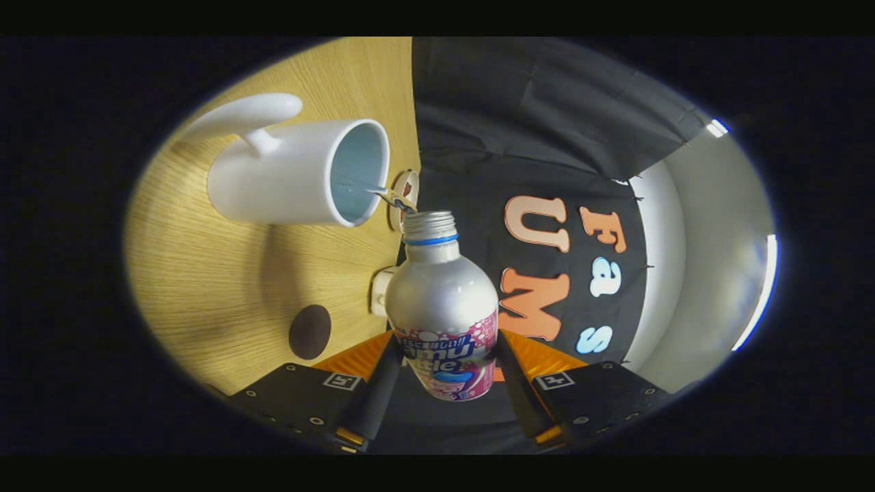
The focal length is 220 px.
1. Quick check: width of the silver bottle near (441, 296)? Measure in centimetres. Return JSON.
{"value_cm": 6.0}
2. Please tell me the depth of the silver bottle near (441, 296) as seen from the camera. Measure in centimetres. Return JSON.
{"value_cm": 10.5}
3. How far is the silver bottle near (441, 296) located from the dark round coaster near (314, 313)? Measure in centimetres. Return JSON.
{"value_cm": 23.9}
